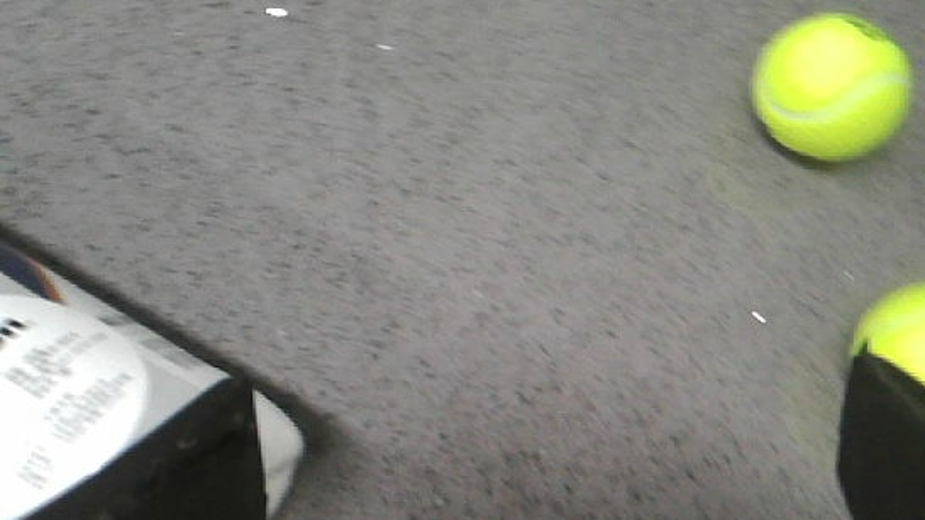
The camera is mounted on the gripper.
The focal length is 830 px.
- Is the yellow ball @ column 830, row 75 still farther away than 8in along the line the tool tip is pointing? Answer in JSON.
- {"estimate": true}
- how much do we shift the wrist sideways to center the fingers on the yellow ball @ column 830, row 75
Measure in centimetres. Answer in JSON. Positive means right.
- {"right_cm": 12.4}
